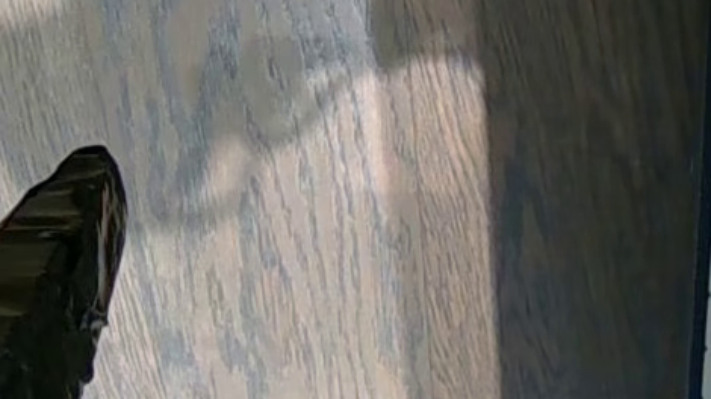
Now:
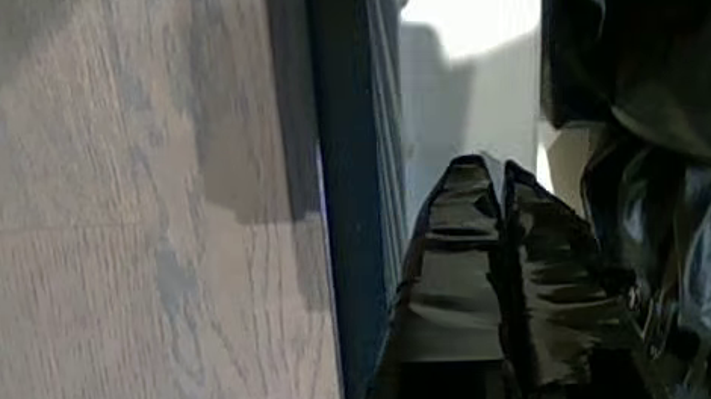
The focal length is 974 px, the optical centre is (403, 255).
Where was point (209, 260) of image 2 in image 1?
out of view
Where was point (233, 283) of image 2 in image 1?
out of view
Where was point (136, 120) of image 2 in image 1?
[177, 376]
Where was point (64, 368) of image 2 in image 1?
out of view
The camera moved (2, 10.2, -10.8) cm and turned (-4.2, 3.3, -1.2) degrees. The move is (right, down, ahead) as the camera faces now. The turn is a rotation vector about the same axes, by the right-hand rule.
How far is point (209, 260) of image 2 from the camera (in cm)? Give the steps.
In image 1: out of view, so can't triangulate
Depth by eye ≈ 62.3 cm
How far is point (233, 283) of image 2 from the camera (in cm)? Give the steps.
In image 1: out of view, so can't triangulate
Depth by eye ≈ 63.4 cm
